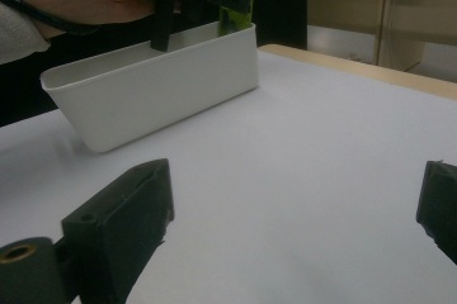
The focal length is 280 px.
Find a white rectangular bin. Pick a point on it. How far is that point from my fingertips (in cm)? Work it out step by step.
Where the fingertips would meet: pixel (290, 168), depth ≈ 11.2 cm
White rectangular bin: pixel (123, 91), depth ≈ 32.2 cm
Ahead = object depth - fingertip depth = 32.2 - 11.2 = 21.0 cm
Right of the fingertips ≈ -17.8 cm
Down from the fingertips ≈ -7.8 cm
Straight-line distance = √(ahead² + right² + down²) = √(21.0² + (-17.8)² + (-7.8)²) = 28.6 cm
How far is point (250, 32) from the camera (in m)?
0.39
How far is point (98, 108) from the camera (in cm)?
31.3
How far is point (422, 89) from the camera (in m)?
0.42
